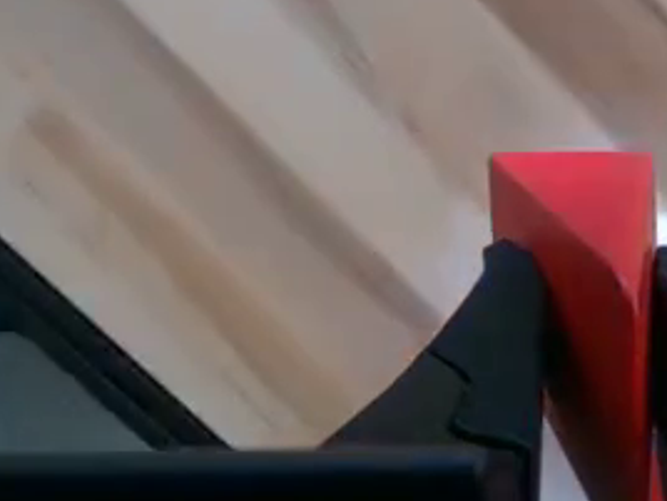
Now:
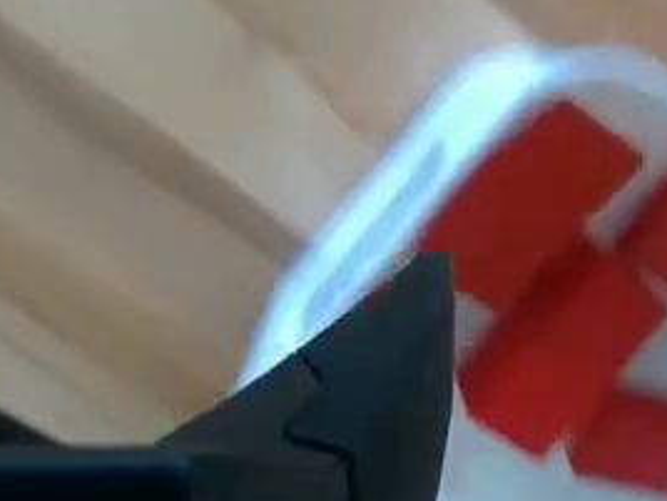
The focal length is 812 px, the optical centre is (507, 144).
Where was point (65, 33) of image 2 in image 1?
[313, 167]
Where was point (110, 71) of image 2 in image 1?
[340, 198]
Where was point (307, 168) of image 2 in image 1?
hidden
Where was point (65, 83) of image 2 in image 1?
[307, 204]
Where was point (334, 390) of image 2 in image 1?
on the gripper
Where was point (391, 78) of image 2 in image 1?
hidden
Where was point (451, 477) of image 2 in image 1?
out of view
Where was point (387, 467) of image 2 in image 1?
on the gripper
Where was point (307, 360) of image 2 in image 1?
on the gripper
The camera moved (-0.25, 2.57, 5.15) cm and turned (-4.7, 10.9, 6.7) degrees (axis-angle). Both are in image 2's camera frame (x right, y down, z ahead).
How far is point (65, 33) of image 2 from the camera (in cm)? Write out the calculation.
Match in image 1: (313, 167)
Lens distortion: small
With the camera's turn undone = (313, 167) rotated by (4.7, -10.9, -6.7) degrees = (140, 133)
Shift in y = 133 - 33 = 100 px
Pixels from centre = 133 - 144 = -11 px
Depth = (focal length * move down - pixels from centre * move ahead) / shift = (812 * 2.57 - (-11) * 5.15) / 100 = (2086.84 - (-56.65)) / 100 = 2143.49 / 100 = 21.4 cm
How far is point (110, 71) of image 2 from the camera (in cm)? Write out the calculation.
Match in image 1: (340, 198)
Lens distortion: small
With the camera's turn undone = (340, 198) rotated by (4.7, -10.9, -6.7) degrees = (176, 162)
Shift in y = 162 - 71 = 91 px
Pixels from centre = 162 - 144 = 18 px
Depth = (focal length * move down - pixels from centre * move ahead) / shift = (812 * 2.57 - 18 * 5.15) / 91 = (2086.84 - 92.7) / 91 = 1994.14 / 91 = 21.9 cm
